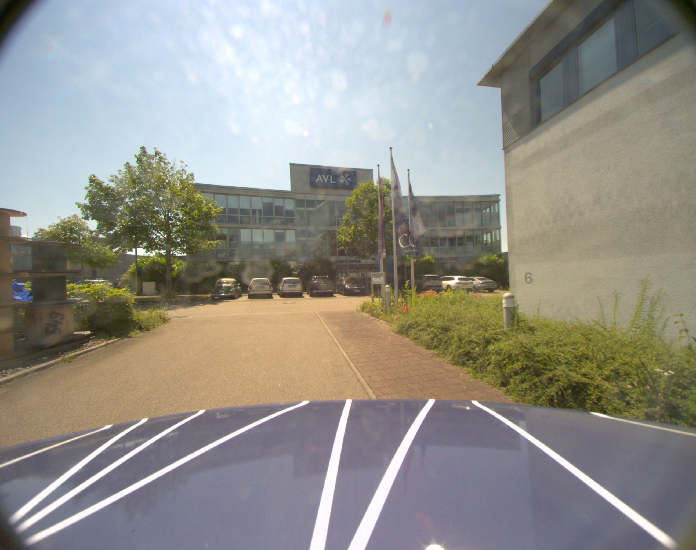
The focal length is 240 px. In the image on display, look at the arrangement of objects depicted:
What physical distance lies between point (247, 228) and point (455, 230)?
25.2m

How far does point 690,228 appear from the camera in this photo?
4.78 m

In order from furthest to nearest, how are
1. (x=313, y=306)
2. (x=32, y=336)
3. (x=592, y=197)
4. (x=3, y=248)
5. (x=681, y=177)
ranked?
(x=313, y=306), (x=592, y=197), (x=32, y=336), (x=681, y=177), (x=3, y=248)

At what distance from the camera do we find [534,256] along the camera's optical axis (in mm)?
8059

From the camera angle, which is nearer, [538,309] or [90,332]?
[90,332]

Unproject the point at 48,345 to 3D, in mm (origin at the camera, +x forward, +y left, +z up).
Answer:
(5369, 6613, -1494)

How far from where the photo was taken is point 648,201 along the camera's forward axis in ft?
17.5

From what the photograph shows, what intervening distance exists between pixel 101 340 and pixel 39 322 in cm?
133

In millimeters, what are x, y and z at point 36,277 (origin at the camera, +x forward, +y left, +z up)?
(5135, 6581, 0)

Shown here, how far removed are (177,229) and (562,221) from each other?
22332 mm

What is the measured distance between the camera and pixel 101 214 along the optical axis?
14363mm

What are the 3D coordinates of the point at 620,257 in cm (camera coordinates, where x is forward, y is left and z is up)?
(586, -649, 50)

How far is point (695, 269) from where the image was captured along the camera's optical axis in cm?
472

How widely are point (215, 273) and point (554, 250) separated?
23.0 m

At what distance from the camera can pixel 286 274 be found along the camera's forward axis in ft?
77.8

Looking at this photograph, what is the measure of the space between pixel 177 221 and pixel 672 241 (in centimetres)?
2146

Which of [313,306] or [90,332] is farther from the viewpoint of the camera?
[313,306]

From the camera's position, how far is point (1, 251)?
4620 mm

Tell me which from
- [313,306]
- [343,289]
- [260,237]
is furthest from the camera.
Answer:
[260,237]

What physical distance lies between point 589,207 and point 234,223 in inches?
1084

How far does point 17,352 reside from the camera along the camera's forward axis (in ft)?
16.2

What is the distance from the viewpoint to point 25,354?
4.98 metres

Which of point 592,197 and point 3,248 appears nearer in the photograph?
point 3,248
